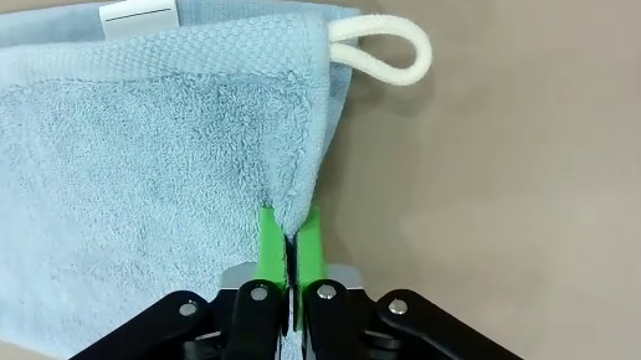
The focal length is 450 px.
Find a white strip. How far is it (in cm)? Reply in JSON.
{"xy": [367, 25], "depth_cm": 12.3}
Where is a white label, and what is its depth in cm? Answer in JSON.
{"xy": [137, 18], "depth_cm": 15.3}
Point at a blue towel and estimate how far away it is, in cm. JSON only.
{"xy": [73, 176], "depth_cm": 16.1}
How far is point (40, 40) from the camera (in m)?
0.162
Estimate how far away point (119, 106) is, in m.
0.148
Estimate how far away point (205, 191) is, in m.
0.150
